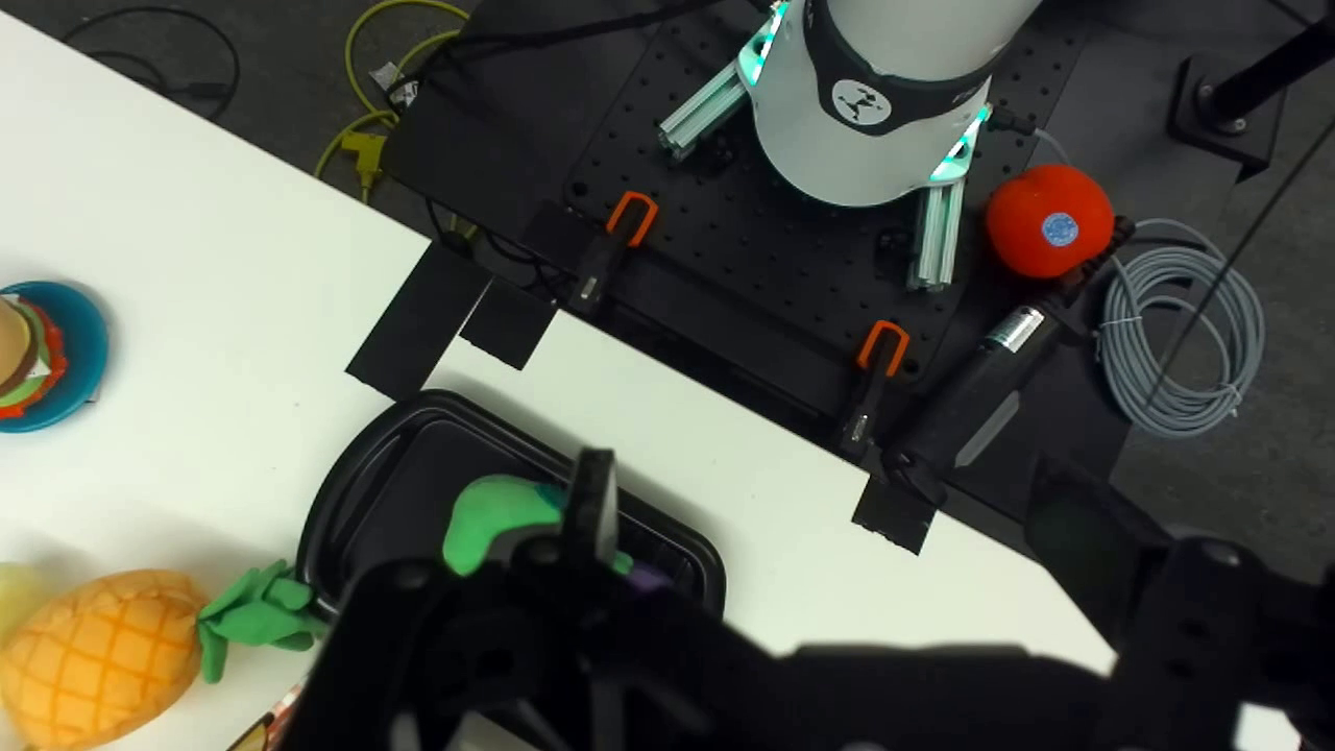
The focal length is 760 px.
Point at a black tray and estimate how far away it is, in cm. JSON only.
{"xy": [433, 444], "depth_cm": 50.3}
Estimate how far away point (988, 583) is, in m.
0.515
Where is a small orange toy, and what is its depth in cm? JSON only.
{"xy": [1049, 210], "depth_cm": 54.7}
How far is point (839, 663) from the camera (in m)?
0.092
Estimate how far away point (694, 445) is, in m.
0.519
